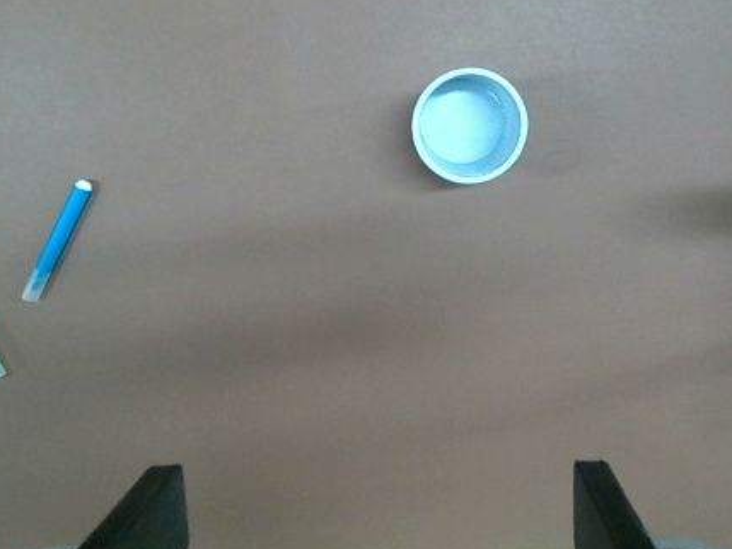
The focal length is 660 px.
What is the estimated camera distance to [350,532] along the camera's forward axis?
71.4 centimetres

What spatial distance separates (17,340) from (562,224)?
1.813 feet

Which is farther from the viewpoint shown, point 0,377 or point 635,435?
point 0,377

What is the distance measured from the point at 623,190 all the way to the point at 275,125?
0.331 metres

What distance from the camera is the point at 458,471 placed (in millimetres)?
684

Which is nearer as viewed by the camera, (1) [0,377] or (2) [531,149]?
(2) [531,149]

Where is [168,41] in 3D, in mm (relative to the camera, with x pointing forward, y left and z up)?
(609, 181, 214)

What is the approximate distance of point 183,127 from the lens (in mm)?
627

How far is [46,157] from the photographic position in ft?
2.125

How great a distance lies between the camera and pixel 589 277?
62.1 cm

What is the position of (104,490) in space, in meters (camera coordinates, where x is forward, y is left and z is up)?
(0.730, 0.272, -0.225)

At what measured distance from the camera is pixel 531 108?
1.931 feet

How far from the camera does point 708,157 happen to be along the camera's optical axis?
0.582m

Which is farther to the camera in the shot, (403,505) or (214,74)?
(403,505)

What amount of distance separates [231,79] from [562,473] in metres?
0.507

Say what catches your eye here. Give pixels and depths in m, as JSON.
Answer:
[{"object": "blue cup", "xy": [470, 127], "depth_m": 0.594}, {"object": "blue marker", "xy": [57, 239], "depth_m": 0.647}]

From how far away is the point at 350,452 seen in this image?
0.691 meters

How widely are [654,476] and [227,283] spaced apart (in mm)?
473
